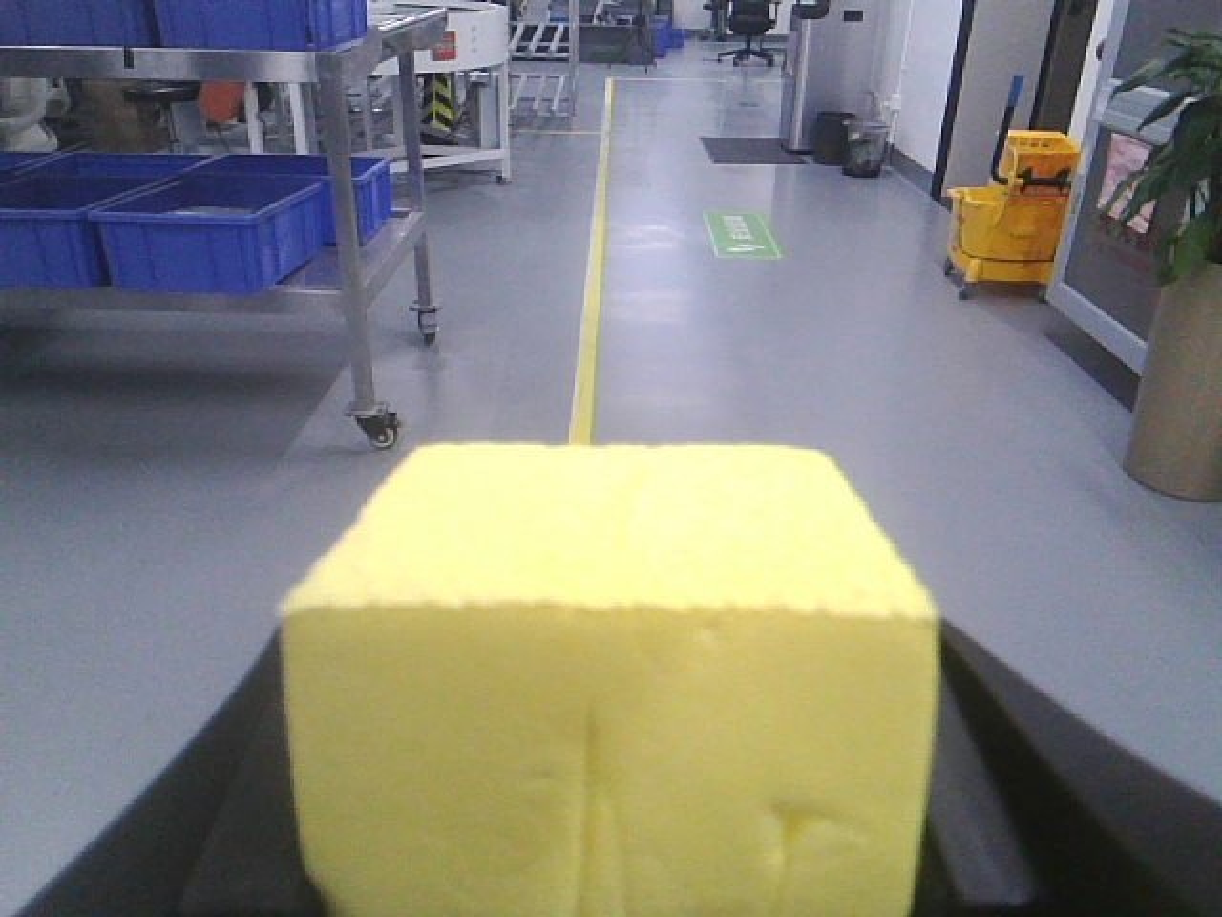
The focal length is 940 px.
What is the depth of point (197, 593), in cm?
169.1
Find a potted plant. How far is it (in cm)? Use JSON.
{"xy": [1184, 325], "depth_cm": 190.9}
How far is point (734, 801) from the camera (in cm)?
8.0
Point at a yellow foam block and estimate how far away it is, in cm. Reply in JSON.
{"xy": [611, 669], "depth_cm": 7.7}
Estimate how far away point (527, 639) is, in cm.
7.6
